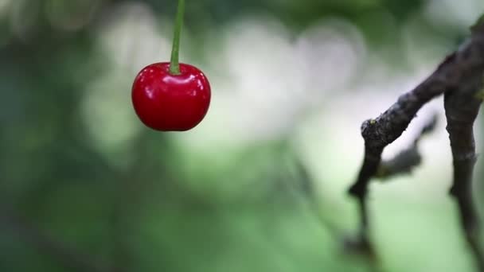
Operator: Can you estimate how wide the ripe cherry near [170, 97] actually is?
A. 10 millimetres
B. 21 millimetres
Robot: B
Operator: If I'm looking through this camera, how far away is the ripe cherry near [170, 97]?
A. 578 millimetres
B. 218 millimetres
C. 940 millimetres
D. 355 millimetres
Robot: B
